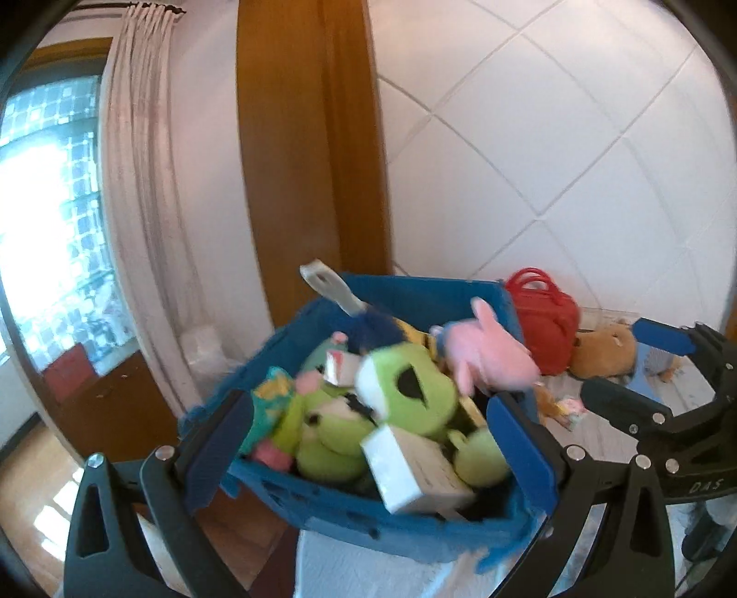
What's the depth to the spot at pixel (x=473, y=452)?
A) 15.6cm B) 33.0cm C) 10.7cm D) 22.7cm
D)
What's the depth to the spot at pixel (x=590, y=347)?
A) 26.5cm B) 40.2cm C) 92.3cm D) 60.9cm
D)
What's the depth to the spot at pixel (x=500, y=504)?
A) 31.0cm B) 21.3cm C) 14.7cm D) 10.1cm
B)
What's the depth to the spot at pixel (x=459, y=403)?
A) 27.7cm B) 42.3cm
A)
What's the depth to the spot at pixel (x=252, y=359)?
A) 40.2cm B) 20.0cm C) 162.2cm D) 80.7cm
A)
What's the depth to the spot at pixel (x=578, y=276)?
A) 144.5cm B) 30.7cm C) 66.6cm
C)
